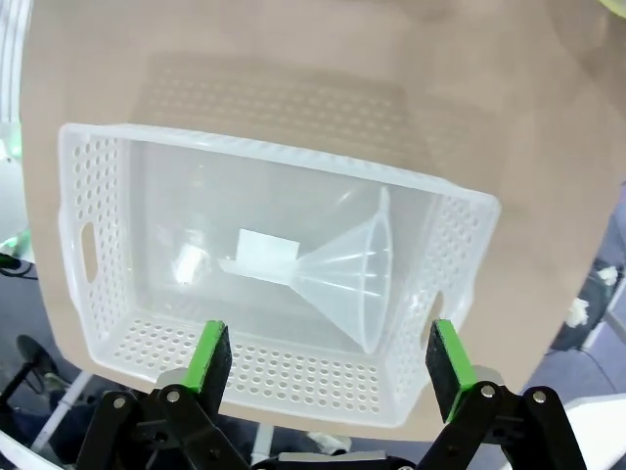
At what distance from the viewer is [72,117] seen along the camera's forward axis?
0.255 metres

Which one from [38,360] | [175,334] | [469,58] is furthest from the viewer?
[38,360]

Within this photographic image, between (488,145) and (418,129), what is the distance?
0.199 ft

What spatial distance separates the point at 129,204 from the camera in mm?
288

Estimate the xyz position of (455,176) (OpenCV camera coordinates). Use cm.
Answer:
(11.2, -5.3, 26.3)

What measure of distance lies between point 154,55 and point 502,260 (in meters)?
0.347

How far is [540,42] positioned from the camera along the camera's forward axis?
21.0cm

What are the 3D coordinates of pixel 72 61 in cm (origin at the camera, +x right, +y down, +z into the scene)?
(-21.8, -16.4, 23.3)

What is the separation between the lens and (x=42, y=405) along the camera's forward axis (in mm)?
1676

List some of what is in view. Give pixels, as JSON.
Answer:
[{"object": "clear funnel", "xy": [347, 269]}]

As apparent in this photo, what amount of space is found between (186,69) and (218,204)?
0.114m

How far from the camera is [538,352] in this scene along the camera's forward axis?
1.101 feet

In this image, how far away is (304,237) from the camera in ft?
0.955

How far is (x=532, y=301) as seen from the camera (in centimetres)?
30.6

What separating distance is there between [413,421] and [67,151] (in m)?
0.448

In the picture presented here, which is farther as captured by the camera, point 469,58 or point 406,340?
point 406,340

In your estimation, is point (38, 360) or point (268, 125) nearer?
point (268, 125)

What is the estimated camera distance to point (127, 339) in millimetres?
286
